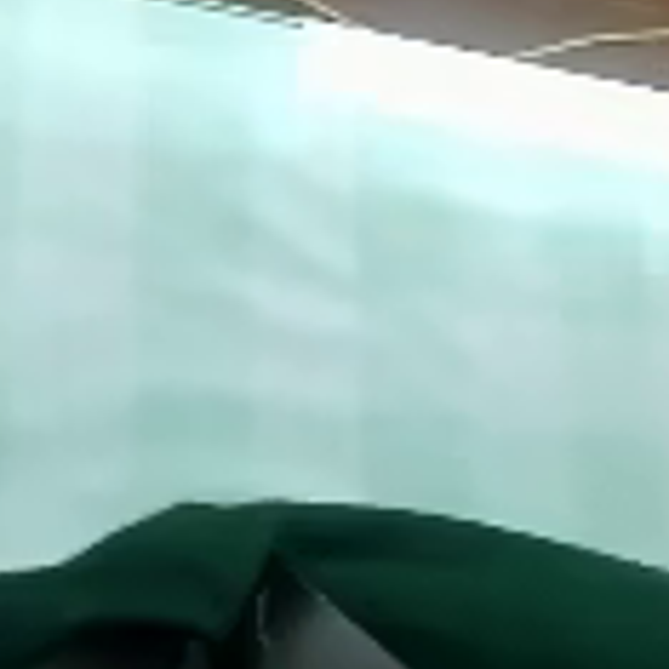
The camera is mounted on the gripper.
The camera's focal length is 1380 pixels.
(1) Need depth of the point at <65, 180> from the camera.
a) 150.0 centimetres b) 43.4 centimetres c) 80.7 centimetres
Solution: b
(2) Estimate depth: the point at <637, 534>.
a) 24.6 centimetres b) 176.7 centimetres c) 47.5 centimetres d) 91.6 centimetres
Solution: c
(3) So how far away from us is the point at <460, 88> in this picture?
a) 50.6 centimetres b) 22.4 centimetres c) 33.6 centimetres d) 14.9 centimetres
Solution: a
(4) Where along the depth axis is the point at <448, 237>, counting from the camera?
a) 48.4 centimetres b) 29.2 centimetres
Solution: a
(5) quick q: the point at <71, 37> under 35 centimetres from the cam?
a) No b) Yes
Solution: a
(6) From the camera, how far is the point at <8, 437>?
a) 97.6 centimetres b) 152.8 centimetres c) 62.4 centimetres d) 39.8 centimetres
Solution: d
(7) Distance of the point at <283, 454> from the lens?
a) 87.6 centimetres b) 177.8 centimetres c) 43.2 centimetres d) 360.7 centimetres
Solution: c
